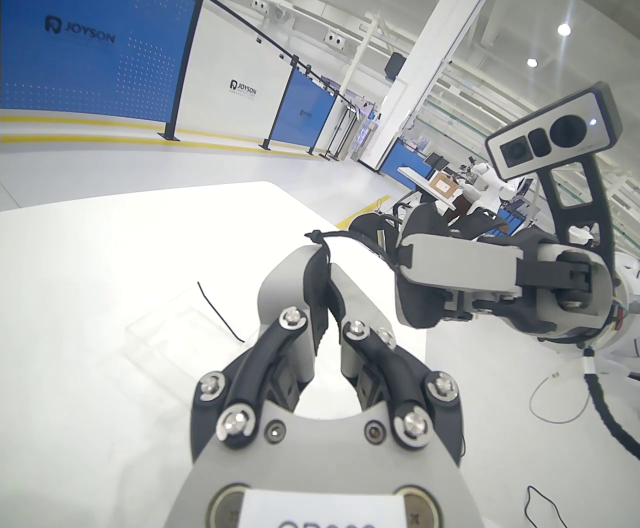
The surface at (x=260, y=41) and the surface at (x=143, y=476): which of them is farther from the lens? Use a full sentence.
Out of the surface at (x=260, y=41) and the surface at (x=143, y=476), the one further from the camera is the surface at (x=260, y=41).
How far from the camera would you say the surface at (x=282, y=375) is, in centimeters? Use a full sentence.
Seen from the camera, the surface at (x=282, y=375) lies at a depth of 8 centimetres.
Estimate the camera's range to the surface at (x=387, y=13). In centimeters, please. Use a full sentence.
From the lens, the surface at (x=387, y=13) is about 402 centimetres away.
Which one is closer to the lens, the surface at (x=371, y=147) or the surface at (x=499, y=377), in this image? Use a full sentence.
Looking at the surface at (x=371, y=147) and the surface at (x=499, y=377), the camera sits closer to the surface at (x=499, y=377).
Is the surface at (x=386, y=91) less than 900 centimetres from the camera? (yes/no)
Yes.
Based on this photo, what's the distance between the surface at (x=387, y=13) and the surface at (x=499, y=377), in centimeters? Use a full sentence.
The surface at (x=499, y=377) lies at a distance from the surface at (x=387, y=13) of about 589 centimetres.
What is the distance between the surface at (x=282, y=375) and the surface at (x=260, y=41), measured point to point, in centimeters? Use a full sentence.
The surface at (x=260, y=41) lies at a distance from the surface at (x=282, y=375) of about 318 centimetres.
What's the distance between the surface at (x=143, y=476) and the surface at (x=386, y=91), in centimeters? Use a full sentence.
The estimated distance from the surface at (x=386, y=91) to the surface at (x=143, y=476) is 583 centimetres.
